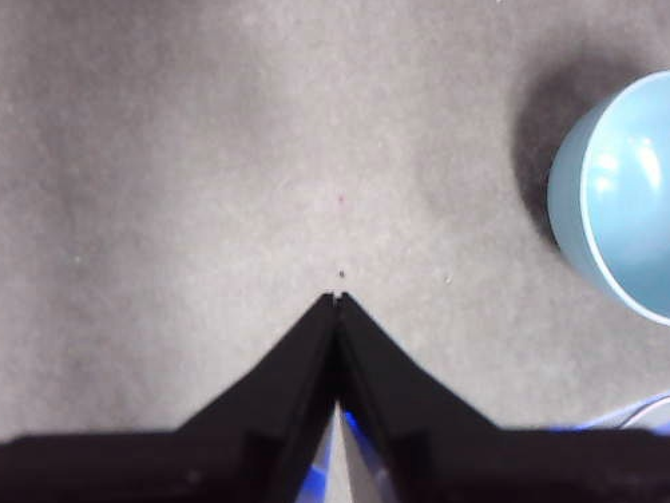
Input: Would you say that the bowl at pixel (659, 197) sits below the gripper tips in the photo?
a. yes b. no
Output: b. no
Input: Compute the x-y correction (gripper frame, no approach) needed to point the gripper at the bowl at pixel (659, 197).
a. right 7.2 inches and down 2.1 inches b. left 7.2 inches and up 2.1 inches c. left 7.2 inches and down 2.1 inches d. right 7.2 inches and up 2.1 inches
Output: a. right 7.2 inches and down 2.1 inches
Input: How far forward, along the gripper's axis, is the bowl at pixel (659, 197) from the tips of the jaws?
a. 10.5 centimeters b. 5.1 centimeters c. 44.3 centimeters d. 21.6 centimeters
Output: d. 21.6 centimeters
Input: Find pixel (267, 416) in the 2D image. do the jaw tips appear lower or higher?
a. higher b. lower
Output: a. higher
